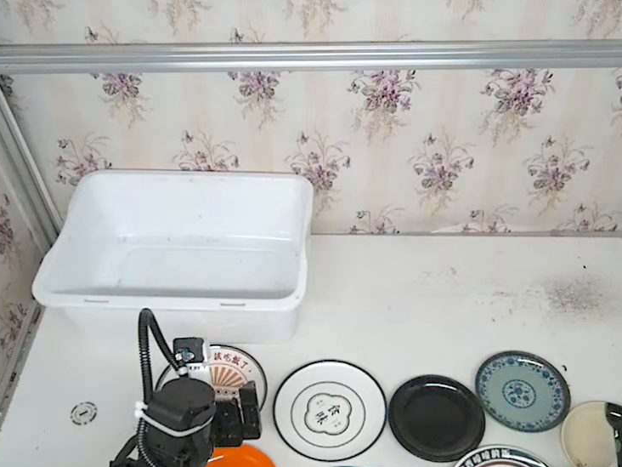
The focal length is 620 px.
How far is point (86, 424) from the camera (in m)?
0.96
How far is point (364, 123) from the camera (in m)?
1.13
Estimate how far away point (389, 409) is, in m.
0.97
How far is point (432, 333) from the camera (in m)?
1.11
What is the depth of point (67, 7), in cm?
98.1
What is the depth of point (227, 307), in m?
0.93
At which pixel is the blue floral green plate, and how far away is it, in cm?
(525, 393), 101.1 cm
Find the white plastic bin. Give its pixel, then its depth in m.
(217, 258), 1.198 m
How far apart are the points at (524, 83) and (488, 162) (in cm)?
16.2
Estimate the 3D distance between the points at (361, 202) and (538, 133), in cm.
35.2
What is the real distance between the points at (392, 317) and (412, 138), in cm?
33.7
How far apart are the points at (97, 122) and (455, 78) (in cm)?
64.0
